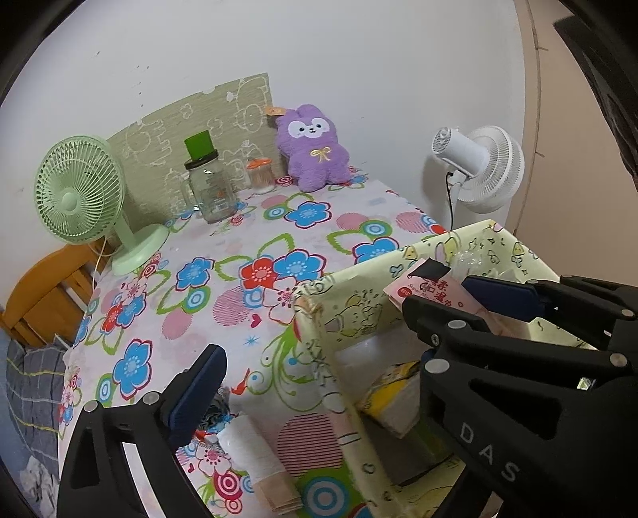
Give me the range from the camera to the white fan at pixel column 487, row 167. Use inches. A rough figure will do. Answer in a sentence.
Relative to the camera, the white fan at pixel column 487, row 167 sits at a depth of 20 in.
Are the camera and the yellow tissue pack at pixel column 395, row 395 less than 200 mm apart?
Yes
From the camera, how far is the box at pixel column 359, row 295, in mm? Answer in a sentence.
The range from the camera to the box at pixel column 359, row 295 is 175 mm.
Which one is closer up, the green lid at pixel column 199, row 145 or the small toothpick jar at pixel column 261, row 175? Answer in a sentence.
When the green lid at pixel column 199, row 145 and the small toothpick jar at pixel column 261, row 175 are compared by distance to the camera, the closer is the green lid.
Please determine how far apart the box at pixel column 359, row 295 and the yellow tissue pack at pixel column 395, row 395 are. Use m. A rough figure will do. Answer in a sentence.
From the box at pixel column 359, row 295 to the yellow tissue pack at pixel column 395, row 395 it is 0.08 m.
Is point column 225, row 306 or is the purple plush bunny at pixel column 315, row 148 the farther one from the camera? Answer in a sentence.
Of the two, point column 225, row 306 and the purple plush bunny at pixel column 315, row 148, the farther is the purple plush bunny at pixel column 315, row 148.
